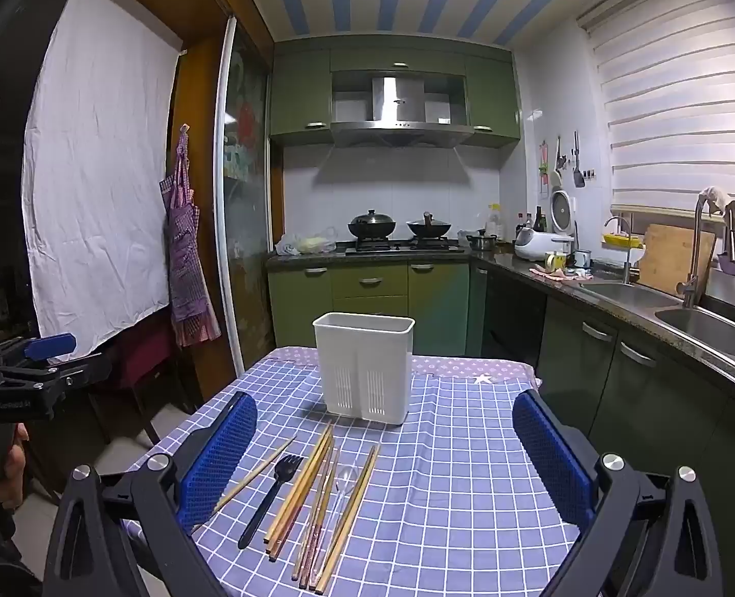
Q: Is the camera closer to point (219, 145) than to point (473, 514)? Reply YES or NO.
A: NO
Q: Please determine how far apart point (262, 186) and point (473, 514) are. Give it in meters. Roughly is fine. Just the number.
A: 2.05
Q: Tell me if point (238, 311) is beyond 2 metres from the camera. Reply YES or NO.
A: NO
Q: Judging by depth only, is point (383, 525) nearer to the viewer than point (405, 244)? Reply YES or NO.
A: YES
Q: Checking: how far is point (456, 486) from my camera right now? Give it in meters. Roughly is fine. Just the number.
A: 0.32
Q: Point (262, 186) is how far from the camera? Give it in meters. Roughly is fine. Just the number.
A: 1.90
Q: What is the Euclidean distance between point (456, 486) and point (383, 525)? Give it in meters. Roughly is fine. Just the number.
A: 0.11
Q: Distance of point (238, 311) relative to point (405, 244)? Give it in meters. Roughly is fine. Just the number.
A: 1.15
